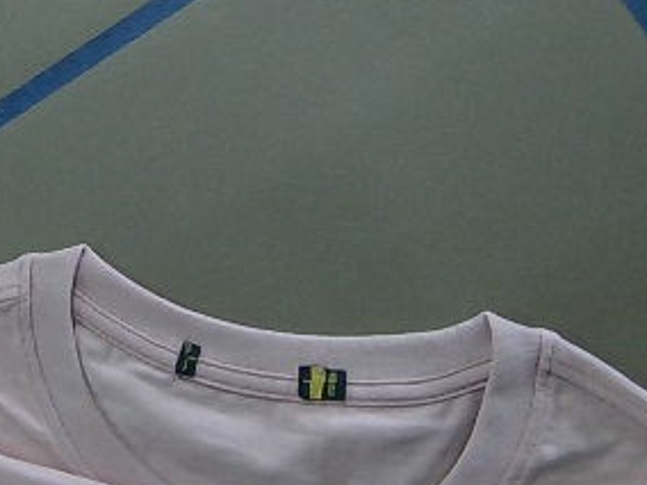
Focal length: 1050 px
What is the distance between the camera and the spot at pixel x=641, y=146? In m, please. Roughly 0.388 meters.
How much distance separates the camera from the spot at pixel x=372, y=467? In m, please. About 0.390 meters from the camera.
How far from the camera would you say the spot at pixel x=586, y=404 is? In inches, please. About 15.1 inches.
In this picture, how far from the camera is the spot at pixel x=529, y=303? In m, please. Close to 0.388 meters.
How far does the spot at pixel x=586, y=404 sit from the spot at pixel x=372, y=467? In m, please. 0.077 meters
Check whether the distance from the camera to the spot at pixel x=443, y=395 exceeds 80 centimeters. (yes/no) no
